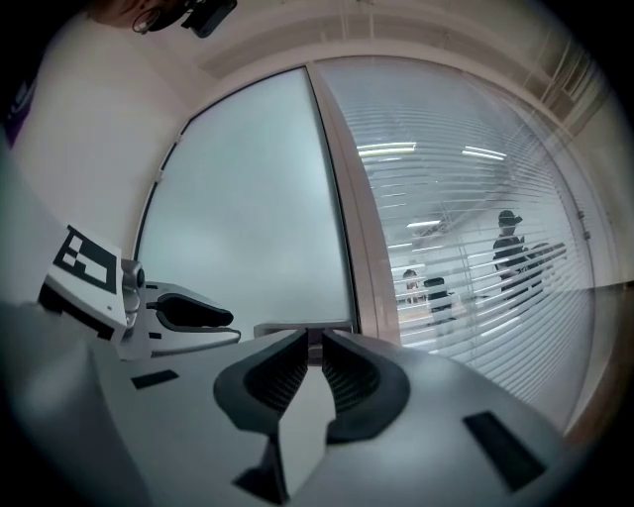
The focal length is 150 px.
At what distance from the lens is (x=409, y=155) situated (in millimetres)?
261

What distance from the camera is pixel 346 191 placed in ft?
0.855

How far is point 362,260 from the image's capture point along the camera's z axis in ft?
0.756

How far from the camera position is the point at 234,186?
35.9 centimetres

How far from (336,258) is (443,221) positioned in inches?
8.48

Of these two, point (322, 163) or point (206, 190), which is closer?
point (322, 163)

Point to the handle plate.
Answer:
(302, 327)

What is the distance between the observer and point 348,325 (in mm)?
239

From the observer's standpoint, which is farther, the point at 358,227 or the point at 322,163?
the point at 322,163

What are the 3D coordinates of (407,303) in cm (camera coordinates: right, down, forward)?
(14.4, 7.8, 21.2)

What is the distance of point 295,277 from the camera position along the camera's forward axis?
279 mm

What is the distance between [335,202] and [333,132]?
0.190 meters

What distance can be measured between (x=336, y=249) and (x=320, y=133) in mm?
328

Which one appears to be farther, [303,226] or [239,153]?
[239,153]

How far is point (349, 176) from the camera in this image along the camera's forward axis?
0.870 ft

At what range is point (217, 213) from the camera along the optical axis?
0.352 metres

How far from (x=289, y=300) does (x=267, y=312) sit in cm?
5.2

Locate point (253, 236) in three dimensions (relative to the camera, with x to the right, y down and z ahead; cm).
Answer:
(-14.2, -4.1, 31.5)
